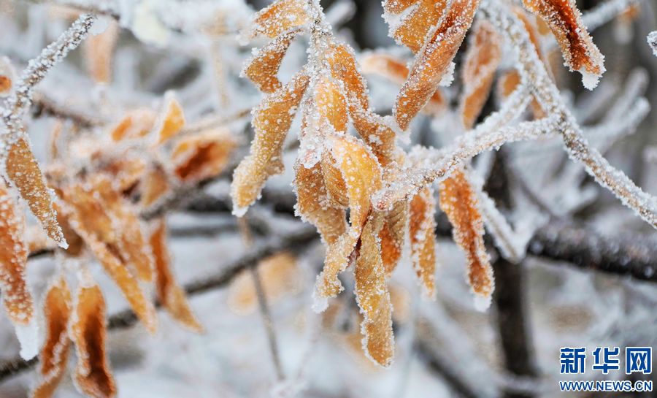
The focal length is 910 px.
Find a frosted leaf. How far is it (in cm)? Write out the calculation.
Location: (359, 206)
Opposite edges: (331, 296), (360, 143)
Apparent span = sqrt((360 - 331)^2 + (296 - 143)^2) = 156 px
Physical span: about 5.9 cm
Distance = focal length * physical span / apparent span = 910 * 5.9 / 156 = 34.4 cm
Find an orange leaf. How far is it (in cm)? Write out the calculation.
Location: (373, 295)
Opposite edges: (369, 217), (382, 365)
Apparent span = sqrt((382 - 369)^2 + (365 - 217)^2) = 149 px
Physical span: about 5.8 cm
Distance = focal length * physical span / apparent span = 910 * 5.8 / 149 = 35.4 cm
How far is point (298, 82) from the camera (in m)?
0.362
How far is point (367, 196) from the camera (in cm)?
34.3
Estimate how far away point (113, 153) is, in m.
0.520
